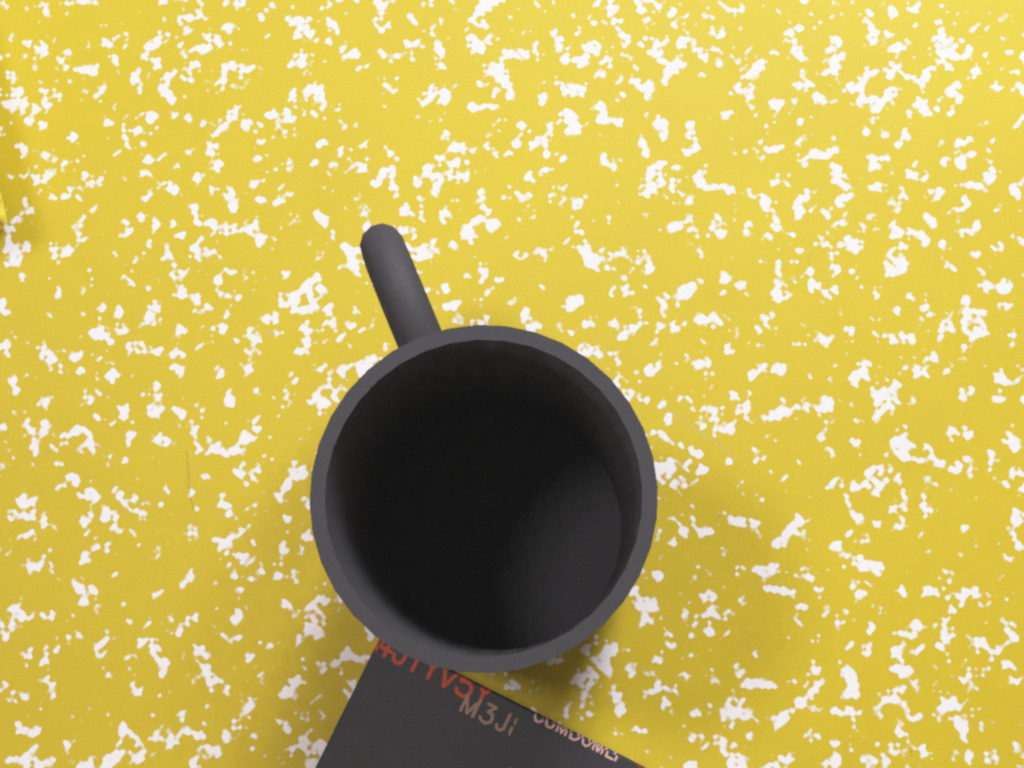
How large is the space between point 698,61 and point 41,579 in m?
0.224

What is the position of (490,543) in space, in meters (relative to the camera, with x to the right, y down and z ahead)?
(-0.006, 0.041, 0.354)

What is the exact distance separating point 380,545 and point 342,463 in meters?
0.070

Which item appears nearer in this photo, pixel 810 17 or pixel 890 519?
pixel 890 519

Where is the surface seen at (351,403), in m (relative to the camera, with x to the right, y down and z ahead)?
(-0.032, 0.004, 0.272)

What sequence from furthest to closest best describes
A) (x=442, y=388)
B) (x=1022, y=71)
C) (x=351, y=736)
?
(x=1022, y=71)
(x=351, y=736)
(x=442, y=388)

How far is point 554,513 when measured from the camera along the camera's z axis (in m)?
0.355

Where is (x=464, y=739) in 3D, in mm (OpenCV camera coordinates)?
(-12, 87, 340)

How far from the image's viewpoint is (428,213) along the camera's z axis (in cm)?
37.5

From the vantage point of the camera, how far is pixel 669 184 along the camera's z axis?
374mm

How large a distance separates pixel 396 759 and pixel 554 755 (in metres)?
0.039

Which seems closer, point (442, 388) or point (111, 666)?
point (442, 388)

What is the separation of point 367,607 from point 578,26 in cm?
19.0

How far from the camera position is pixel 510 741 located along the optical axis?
13.36 inches

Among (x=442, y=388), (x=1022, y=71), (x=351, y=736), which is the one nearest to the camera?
(x=442, y=388)

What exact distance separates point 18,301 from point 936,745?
266 mm

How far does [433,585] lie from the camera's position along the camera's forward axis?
353mm

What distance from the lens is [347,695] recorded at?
35.3 centimetres

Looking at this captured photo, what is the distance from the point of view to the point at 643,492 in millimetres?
267

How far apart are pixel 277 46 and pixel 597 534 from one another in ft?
0.529

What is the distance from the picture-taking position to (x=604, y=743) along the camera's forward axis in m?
0.349

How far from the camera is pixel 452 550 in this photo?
35.4cm

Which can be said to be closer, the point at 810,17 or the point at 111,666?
the point at 111,666
